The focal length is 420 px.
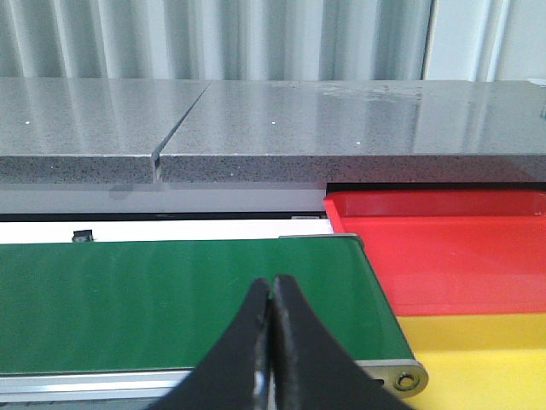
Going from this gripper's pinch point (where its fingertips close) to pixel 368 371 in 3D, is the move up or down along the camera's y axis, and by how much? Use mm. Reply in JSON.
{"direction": "down", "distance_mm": 73}

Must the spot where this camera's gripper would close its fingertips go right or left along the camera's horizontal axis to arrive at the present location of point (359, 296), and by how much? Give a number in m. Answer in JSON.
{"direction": "right", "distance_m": 0.063}

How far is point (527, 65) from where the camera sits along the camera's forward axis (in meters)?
1.06

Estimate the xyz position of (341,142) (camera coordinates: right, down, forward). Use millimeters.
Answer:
(98, -73, 580)

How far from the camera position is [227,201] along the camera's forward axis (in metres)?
0.56

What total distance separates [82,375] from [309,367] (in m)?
0.22

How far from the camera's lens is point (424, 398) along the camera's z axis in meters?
0.31

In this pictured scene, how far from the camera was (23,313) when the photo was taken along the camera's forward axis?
0.29m

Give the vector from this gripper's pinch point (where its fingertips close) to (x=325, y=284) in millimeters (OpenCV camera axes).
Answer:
(39, 37, 209)

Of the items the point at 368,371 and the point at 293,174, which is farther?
the point at 293,174

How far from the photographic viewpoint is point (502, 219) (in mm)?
566

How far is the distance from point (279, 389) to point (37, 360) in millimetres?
224

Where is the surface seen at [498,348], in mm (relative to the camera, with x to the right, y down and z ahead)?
(189, 127, 351)

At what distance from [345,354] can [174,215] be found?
51.6 cm

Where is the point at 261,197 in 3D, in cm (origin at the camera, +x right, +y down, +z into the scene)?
(-1.2, 0.4, 56.3)

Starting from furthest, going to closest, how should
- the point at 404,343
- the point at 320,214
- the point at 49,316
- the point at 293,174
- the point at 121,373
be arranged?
the point at 320,214, the point at 293,174, the point at 49,316, the point at 404,343, the point at 121,373

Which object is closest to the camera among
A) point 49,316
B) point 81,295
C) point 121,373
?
point 121,373

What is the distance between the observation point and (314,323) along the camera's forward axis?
0.286 feet

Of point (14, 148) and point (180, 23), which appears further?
point (180, 23)

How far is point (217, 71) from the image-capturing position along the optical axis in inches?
42.87

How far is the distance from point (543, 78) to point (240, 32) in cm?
77.8

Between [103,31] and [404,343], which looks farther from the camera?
[103,31]

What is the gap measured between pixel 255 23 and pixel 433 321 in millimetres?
880

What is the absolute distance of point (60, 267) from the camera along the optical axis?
1.131ft

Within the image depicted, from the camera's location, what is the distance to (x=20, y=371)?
0.812ft

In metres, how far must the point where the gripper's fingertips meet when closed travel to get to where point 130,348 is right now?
0.19

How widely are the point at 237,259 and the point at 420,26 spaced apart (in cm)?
91.9
